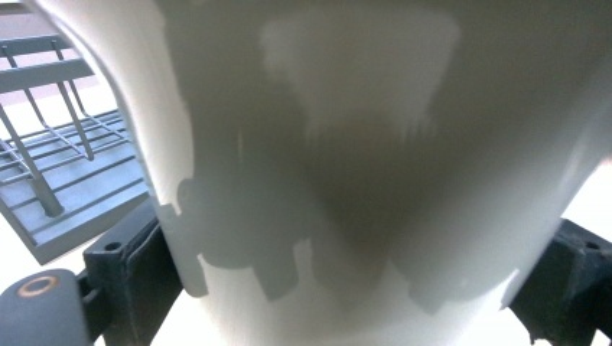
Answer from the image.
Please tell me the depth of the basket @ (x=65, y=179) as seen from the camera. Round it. 21 centimeters
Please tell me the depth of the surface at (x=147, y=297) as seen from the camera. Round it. 7 centimeters
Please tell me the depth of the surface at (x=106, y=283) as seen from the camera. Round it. 6 centimeters
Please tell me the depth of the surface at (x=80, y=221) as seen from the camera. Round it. 19 centimeters
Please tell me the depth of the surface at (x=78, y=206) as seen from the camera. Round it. 20 centimeters
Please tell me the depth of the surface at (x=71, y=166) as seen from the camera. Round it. 22 centimeters
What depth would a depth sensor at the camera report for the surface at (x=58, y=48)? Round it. 23 centimeters
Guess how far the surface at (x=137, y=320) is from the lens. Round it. 7 centimeters
